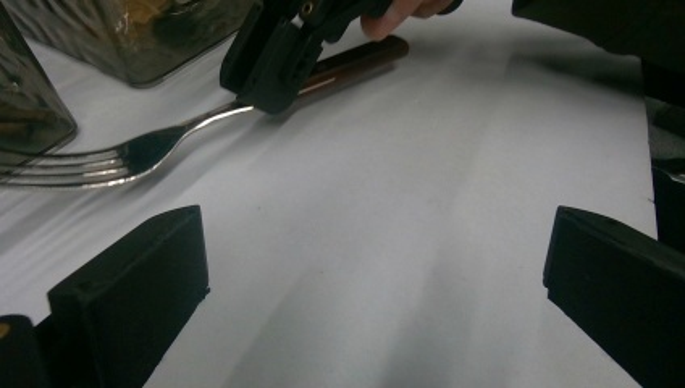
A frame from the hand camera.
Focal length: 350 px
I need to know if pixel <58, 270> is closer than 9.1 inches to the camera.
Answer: Yes.
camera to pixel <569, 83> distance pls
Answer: Estimated at 9.7 inches.
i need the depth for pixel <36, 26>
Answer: I'd say 7.7 inches.
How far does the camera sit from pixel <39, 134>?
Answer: Around 5.9 inches.
